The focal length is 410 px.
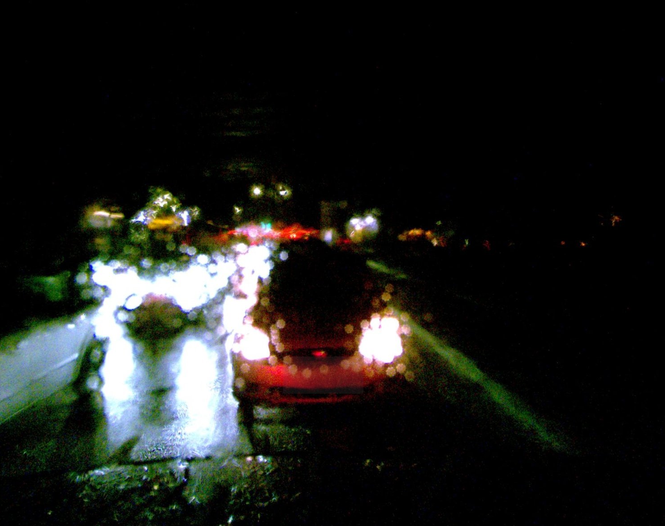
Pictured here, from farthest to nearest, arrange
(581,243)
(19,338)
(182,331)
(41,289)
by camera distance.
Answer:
(581,243), (182,331), (41,289), (19,338)

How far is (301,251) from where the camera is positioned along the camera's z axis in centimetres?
1024

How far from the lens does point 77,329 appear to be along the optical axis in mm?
4037

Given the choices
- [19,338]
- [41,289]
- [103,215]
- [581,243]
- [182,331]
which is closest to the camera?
[19,338]

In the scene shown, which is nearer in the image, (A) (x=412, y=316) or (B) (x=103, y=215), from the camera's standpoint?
(A) (x=412, y=316)

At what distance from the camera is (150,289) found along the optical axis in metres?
8.06

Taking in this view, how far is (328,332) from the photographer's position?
3812 millimetres

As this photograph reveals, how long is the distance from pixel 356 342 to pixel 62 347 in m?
2.74

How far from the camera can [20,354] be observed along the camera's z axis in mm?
3232

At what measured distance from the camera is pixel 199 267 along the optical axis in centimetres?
1027

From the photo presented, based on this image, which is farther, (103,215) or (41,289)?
(103,215)

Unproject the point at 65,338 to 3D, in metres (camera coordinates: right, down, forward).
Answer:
(-2.52, 0.70, 3.80)

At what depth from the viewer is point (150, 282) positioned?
8.00 metres

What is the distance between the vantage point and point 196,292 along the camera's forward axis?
826cm

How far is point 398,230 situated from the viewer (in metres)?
74.3

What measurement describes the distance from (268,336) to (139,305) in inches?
210

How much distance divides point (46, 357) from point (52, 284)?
888mm

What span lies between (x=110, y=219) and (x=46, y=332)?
22.5m

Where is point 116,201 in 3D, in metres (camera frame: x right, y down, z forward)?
(-13.21, -3.76, 24.30)

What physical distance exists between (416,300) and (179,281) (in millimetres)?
5416

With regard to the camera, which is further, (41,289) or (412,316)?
(412,316)

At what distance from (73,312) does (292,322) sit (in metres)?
2.30

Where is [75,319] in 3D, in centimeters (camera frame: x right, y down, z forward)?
(-265, 58, 415)
